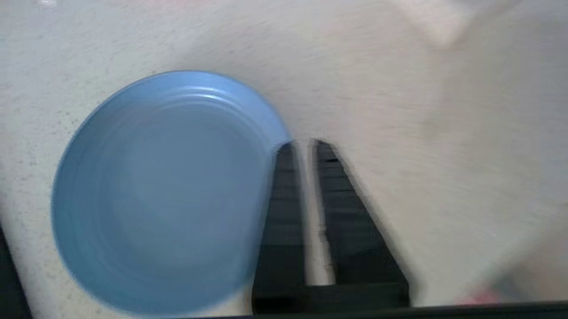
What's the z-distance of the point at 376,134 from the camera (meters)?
0.272 meters.
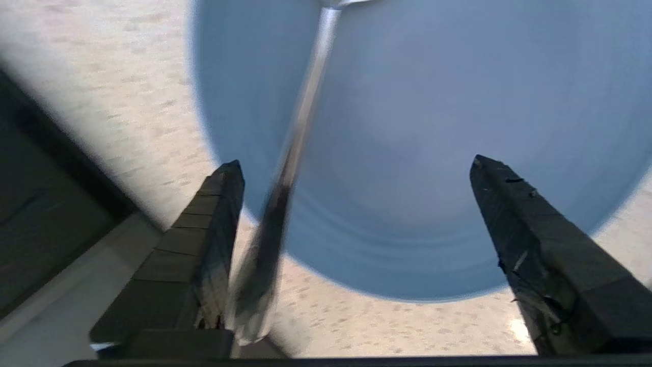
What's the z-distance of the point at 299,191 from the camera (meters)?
0.162 meters.
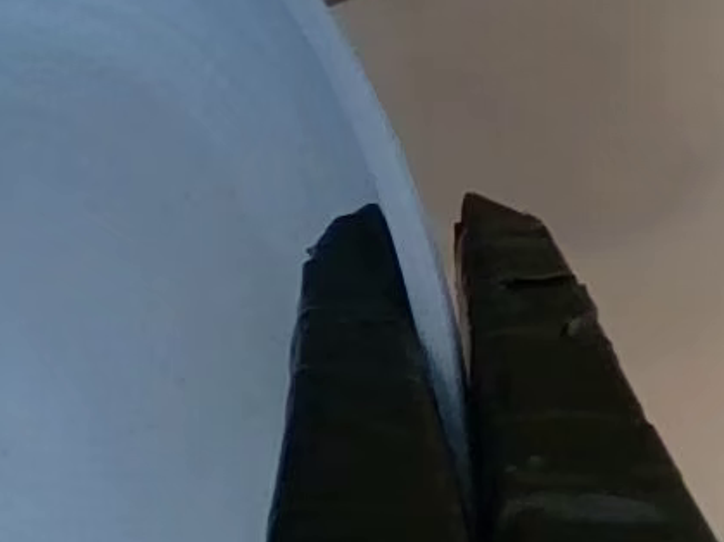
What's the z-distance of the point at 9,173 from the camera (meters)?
0.177 meters.
